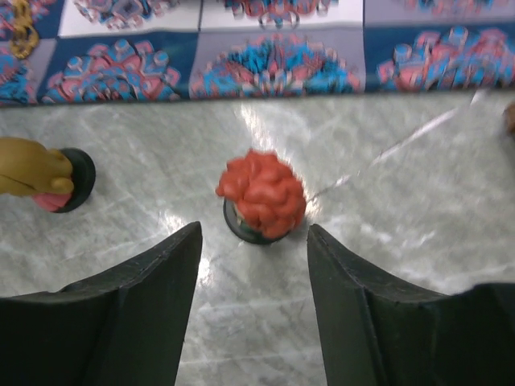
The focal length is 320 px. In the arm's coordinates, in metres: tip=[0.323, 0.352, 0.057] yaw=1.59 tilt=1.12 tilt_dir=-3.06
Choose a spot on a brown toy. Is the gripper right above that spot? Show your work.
Brown toy: at (56, 177)
Where the gripper would land: (252, 230)
Error right in the image ≈ -0.122 m
Error up in the image ≈ 0.035 m
Image right, in the arm's axes = (cos(yaw), sin(yaw)) = (cos(1.59), sin(1.59)) = (-0.019, 1.000)
Image up, in the arm's axes = (-sin(yaw), cos(yaw)) = (-1.000, -0.019)
Move = error right × image right + error up × image up = -0.122 × (-0.019, 1.000) + 0.035 × (-1.000, -0.019) = (-0.033, -0.123) m
Goal = tip + move = (0.323, 0.352) + (-0.033, -0.123) = (0.290, 0.229) m
Distance to move = √((-0.033)² + (-0.123)²) = 0.127 m
Lined up (within 0.02 m)? 0.127 ≥ 0.02, so no
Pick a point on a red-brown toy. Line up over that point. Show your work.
Red-brown toy: at (261, 190)
Where the gripper would land: (252, 230)
Error right in the image ≈ 0.006 m
Error up in the image ≈ 0.017 m
Image right, in the arm's axes = (cos(yaw), sin(yaw)) = (cos(1.59), sin(1.59)) = (-0.019, 1.000)
Image up, in the arm's axes = (-sin(yaw), cos(yaw)) = (-1.000, -0.019)
Move = error right × image right + error up × image up = 0.006 × (-0.019, 1.000) + 0.017 × (-1.000, -0.019) = (-0.017, 0.006) m
Goal = tip + move = (0.323, 0.352) + (-0.017, 0.006) = (0.306, 0.358) m
Distance to move = √((-0.017)² + 0.006²) = 0.018 m
Lined up already (within 0.02 m)? 0.018 < 0.02, so yes
